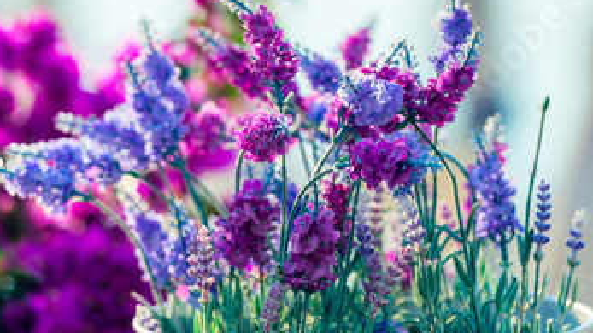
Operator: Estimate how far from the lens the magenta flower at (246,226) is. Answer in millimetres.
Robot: 832
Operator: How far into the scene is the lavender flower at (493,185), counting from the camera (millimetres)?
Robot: 898
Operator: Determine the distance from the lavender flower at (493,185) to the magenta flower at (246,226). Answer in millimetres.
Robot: 163
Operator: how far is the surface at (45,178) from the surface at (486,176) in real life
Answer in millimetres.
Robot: 263
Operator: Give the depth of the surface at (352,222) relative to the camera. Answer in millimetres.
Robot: 845
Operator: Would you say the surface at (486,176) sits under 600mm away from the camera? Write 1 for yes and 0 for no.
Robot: 0
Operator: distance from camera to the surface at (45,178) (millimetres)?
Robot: 887
